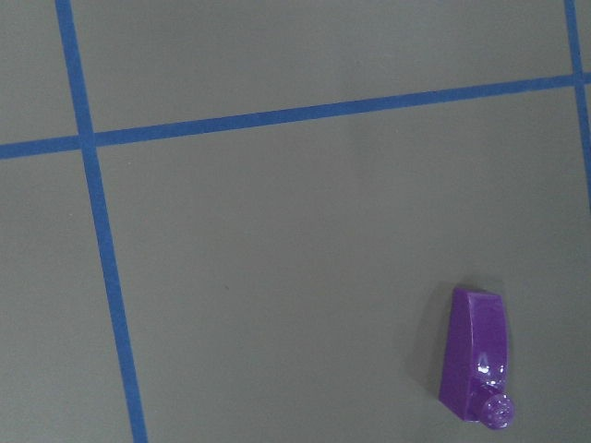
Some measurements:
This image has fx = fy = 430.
| sensor-to-point [252, 281] distance (centimetres) | 32 |
| point [254, 147] z distance from camera (centimetres) | 32 |
| point [157, 334] depth estimate (centimetres) | 31 |
| point [25, 305] to point [252, 281] straight line (centimetres) | 16 |
| viewer distance to point [391, 86] (centimetres) | 34 |
| point [462, 74] camera range (centimetres) | 35 |
| distance camera to point [292, 205] (centimetres) | 32 |
| range to point [25, 305] (centimetres) | 29 |
